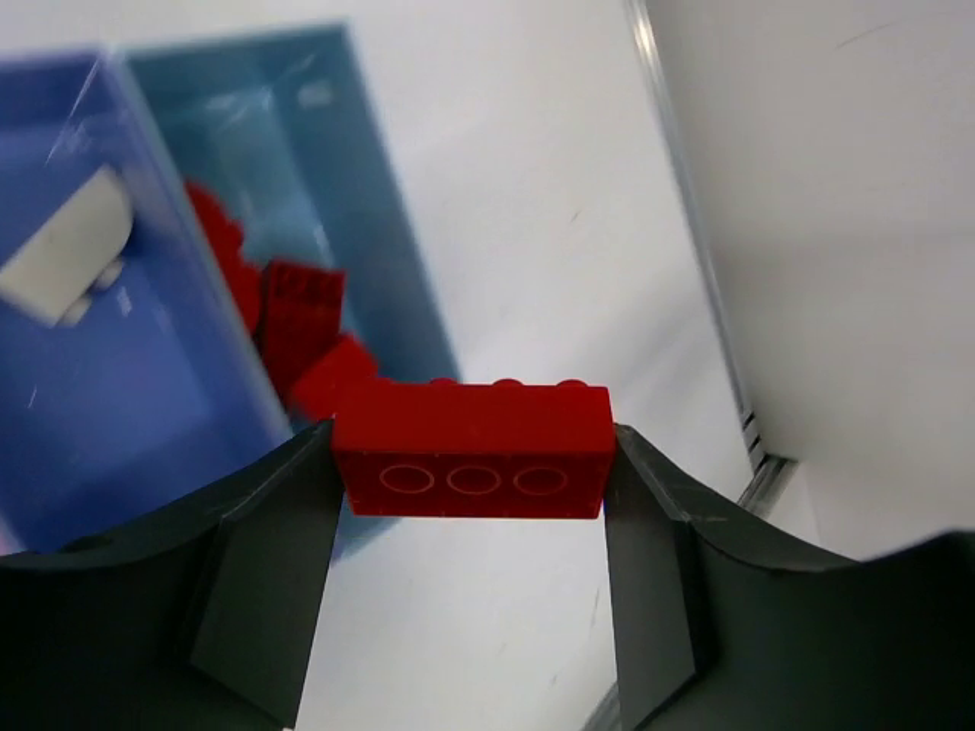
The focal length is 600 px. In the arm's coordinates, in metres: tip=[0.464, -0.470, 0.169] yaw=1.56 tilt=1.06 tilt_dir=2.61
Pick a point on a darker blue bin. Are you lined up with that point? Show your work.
Darker blue bin: at (90, 395)
Going straight down, the gripper lands at: (463, 437)
Offset right in the image ≈ -0.061 m
Offset up in the image ≈ 0.005 m
Image right, in the arm's axes = (cos(yaw), sin(yaw)) = (cos(1.56), sin(1.56)) = (0.011, 1.000)
Image up, in the arm's axes = (-sin(yaw), cos(yaw)) = (-1.000, 0.011)
Move = offset right · image right + offset up · image up = -0.061 · (0.011, 1.000) + 0.005 · (-1.000, 0.011) = (-0.006, -0.061) m
Goal = tip + move = (0.464, -0.470) + (-0.006, -0.061) = (0.458, -0.531) m
Length of the move = √((-0.006)² + (-0.061)²) = 0.061 m
Lined up (within 0.02 m)? 0.061 ≥ 0.02, so no
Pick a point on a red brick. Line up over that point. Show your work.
Red brick: at (473, 450)
Going straight down, the gripper lands at: (463, 437)
Offset right in the image ≈ -0.010 m
Offset up in the image ≈ 0.000 m
Image right, in the arm's axes = (cos(yaw), sin(yaw)) = (cos(1.56), sin(1.56)) = (0.011, 1.000)
Image up, in the arm's axes = (-sin(yaw), cos(yaw)) = (-1.000, 0.011)
Move = offset right · image right + offset up · image up = -0.010 · (0.011, 1.000) + 0.000 · (-1.000, 0.011) = (0.000, -0.010) m
Goal = tip + move = (0.464, -0.470) + (0.000, -0.010) = (0.464, -0.480) m
Length of the move = √(0.000² + (-0.010)²) = 0.010 m
Already lined up (within 0.02 m)? 0.010 < 0.02, so yes
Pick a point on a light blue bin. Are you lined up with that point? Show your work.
Light blue bin: at (390, 229)
Going straight down, the gripper lands at: (463, 437)
Offset right in the image ≈ 0.027 m (measured in the arm's xy plane; from this camera angle, the point appears left of the landing spot)
Offset up in the image ≈ 0.068 m
Image right, in the arm's axes = (cos(yaw), sin(yaw)) = (cos(1.56), sin(1.56)) = (0.011, 1.000)
Image up, in the arm's axes = (-sin(yaw), cos(yaw)) = (-1.000, 0.011)
Move = offset right · image right + offset up · image up = 0.027 · (0.011, 1.000) + 0.068 · (-1.000, 0.011) = (-0.068, 0.028) m
Goal = tip + move = (0.464, -0.470) + (-0.068, 0.028) = (0.396, -0.442) m
Length of the move = √((-0.068)² + 0.028²) = 0.074 m
Lined up (within 0.02 m)? 0.074 ≥ 0.02, so no
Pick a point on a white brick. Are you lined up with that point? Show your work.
White brick: at (69, 258)
Going straight down, the gripper lands at: (463, 437)
Offset right in the image ≈ -0.071 m
Offset up in the image ≈ 0.049 m
Image right, in the arm's axes = (cos(yaw), sin(yaw)) = (cos(1.56), sin(1.56)) = (0.011, 1.000)
Image up, in the arm's axes = (-sin(yaw), cos(yaw)) = (-1.000, 0.011)
Move = offset right · image right + offset up · image up = -0.071 · (0.011, 1.000) + 0.049 · (-1.000, 0.011) = (-0.050, -0.070) m
Goal = tip + move = (0.464, -0.470) + (-0.050, -0.070) = (0.414, -0.540) m
Length of the move = √((-0.050)² + (-0.070)²) = 0.086 m
Lined up (within 0.02 m)? 0.086 ≥ 0.02, so no
